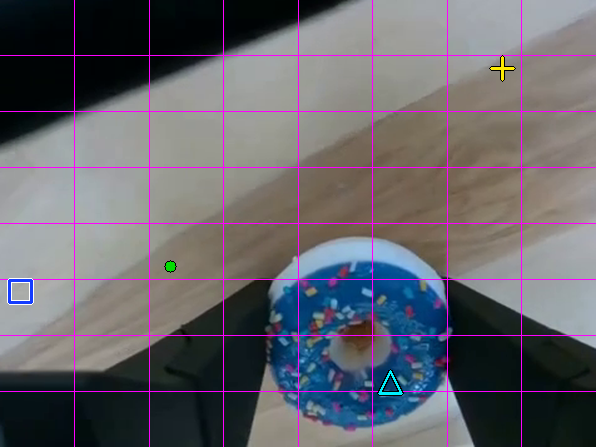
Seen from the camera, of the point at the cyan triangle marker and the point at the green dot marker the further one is the point at the green dot marker.
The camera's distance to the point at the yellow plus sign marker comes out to three inches.
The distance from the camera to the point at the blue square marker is five inches.
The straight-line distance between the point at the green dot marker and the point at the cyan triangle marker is three inches.
